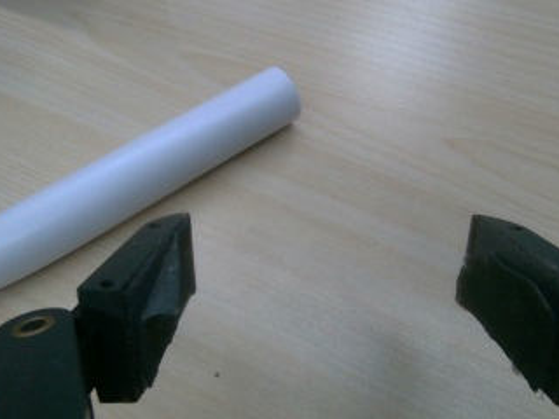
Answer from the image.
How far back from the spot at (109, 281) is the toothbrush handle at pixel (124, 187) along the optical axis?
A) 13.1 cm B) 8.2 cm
B) 8.2 cm

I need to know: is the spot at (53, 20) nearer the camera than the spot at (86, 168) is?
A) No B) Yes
A) No

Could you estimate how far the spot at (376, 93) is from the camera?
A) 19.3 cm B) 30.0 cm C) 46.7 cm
A) 19.3 cm

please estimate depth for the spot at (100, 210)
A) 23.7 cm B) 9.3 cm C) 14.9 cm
C) 14.9 cm

